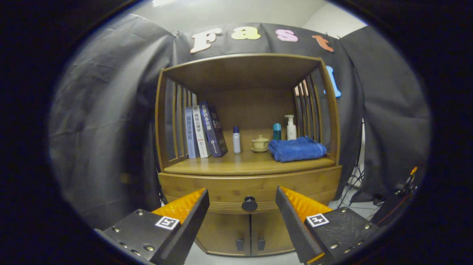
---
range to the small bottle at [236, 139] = 0.589 meters
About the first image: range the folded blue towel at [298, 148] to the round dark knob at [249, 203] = 0.236 meters
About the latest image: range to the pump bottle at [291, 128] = 0.574 meters
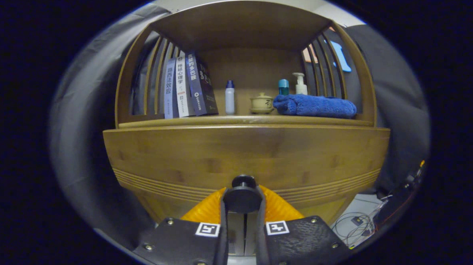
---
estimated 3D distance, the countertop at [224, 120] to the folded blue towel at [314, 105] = 0.177 meters
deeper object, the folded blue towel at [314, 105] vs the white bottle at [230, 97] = The white bottle
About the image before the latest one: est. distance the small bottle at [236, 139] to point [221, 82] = 0.308 meters
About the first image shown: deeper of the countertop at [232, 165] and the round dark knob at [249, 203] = The countertop
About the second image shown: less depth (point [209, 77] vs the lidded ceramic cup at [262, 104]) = The lidded ceramic cup at [262, 104]
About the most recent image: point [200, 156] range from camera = 0.170 meters
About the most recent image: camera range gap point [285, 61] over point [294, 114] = 0.238 meters
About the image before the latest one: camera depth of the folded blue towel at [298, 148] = 0.370 meters
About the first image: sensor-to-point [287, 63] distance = 0.372 meters
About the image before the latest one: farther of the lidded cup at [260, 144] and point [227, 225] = The lidded cup at [260, 144]
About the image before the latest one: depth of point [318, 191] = 0.289 meters
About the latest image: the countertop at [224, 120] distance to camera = 0.171 meters
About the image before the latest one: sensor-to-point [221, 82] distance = 0.552 meters
